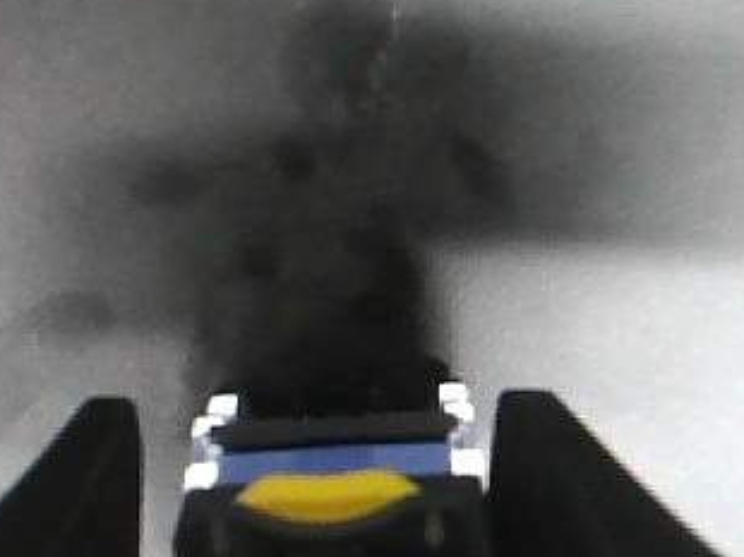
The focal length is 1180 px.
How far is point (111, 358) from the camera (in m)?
0.143
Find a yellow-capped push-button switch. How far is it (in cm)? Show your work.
Position in the image: (313, 498)
Opposite edges: (238, 501), (418, 492)
Span in the image = sqrt((418 - 238)**2 + (501 - 492)**2) = 180 px
Physical span ~ 1.5 cm
Distance from the camera = focal length * physical span / span in the image = 1180 * 1.5 / 180 = 9.8 cm
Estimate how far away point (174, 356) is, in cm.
14.4
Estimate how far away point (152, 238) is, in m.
0.141
